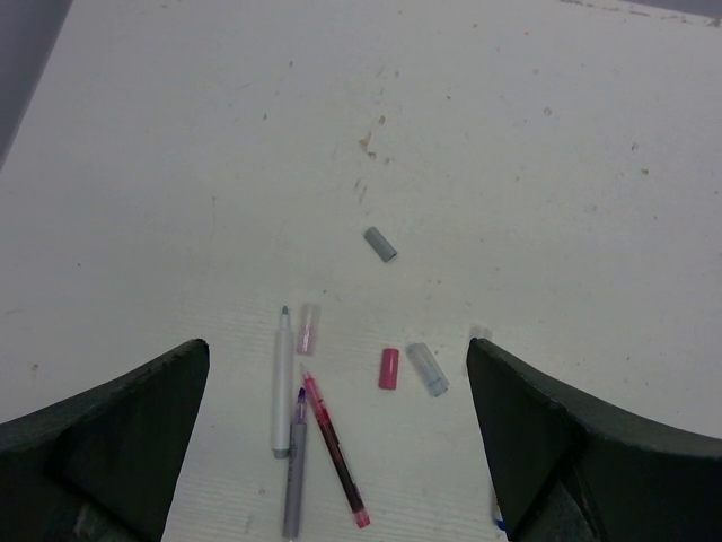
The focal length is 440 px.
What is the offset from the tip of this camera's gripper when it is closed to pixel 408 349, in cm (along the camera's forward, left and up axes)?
(19.8, -4.0, -3.4)

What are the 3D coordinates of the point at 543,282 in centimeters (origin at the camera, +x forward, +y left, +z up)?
(37.3, -14.9, -0.7)

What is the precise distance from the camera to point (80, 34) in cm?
40.2

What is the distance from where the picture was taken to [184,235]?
358 millimetres

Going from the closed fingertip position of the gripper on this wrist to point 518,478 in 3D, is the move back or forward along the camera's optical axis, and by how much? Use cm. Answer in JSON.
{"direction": "back", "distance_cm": 4.3}

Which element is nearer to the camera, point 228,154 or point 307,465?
point 307,465

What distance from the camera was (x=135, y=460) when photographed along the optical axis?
0.10m

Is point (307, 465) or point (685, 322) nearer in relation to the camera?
point (307, 465)

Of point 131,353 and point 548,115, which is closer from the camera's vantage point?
point 131,353

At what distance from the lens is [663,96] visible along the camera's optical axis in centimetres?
43.9

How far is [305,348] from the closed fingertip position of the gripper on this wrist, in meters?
0.20

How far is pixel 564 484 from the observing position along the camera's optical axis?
3.27 inches

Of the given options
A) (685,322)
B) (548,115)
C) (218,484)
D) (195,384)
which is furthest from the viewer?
(548,115)

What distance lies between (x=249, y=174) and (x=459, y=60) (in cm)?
23.4

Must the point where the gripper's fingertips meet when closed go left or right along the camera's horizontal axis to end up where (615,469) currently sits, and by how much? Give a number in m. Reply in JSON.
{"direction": "right", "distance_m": 0.046}

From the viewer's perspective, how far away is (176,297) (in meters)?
0.34

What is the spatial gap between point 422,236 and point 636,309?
19.5 centimetres

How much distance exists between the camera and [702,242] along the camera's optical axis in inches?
15.64

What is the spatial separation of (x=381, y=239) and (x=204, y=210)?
0.15m

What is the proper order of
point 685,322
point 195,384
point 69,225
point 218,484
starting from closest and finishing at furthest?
point 195,384, point 218,484, point 69,225, point 685,322

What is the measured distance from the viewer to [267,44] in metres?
0.41

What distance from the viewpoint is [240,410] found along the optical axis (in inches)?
12.77

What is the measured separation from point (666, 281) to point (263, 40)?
0.43 metres

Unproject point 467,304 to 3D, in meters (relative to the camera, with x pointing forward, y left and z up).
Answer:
(0.362, -0.082, -0.025)

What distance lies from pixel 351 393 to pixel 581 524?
0.874ft

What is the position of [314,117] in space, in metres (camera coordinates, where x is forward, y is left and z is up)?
(0.397, 0.049, 0.141)

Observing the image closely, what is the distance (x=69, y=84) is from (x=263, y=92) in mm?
171
